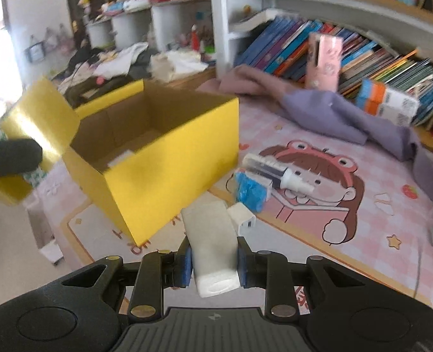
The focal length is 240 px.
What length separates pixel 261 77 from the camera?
530 mm

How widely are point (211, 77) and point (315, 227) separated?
1.958 feet

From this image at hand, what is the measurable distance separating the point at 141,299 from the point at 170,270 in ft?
0.10

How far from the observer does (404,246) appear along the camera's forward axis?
9.52 inches

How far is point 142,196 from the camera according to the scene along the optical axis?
10.06 inches

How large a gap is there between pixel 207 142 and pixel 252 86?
1.006ft

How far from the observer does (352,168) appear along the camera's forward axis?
14.64 inches

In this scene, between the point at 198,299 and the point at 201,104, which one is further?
the point at 201,104

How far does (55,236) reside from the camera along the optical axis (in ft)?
0.95

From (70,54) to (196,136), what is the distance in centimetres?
267.3

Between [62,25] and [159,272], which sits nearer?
[159,272]

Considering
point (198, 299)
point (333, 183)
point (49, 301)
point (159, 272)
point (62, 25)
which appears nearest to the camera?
point (49, 301)

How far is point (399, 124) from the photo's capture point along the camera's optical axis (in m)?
0.41

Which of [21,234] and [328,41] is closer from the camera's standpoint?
[328,41]

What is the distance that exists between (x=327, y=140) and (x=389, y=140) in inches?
5.40

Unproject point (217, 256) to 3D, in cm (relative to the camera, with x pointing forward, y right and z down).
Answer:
(11.4, 0.1, 4.0)

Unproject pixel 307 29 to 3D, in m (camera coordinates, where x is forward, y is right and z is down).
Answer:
(0.499, 0.237, -0.384)

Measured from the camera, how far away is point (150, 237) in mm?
288

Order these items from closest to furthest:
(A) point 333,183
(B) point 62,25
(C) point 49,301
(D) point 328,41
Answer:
1. (C) point 49,301
2. (A) point 333,183
3. (D) point 328,41
4. (B) point 62,25

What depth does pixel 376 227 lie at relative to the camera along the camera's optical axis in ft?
0.90

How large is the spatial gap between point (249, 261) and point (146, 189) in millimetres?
185

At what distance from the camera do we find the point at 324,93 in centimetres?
44.4

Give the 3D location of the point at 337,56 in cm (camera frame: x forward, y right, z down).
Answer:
(44.0, 27.4, -27.3)
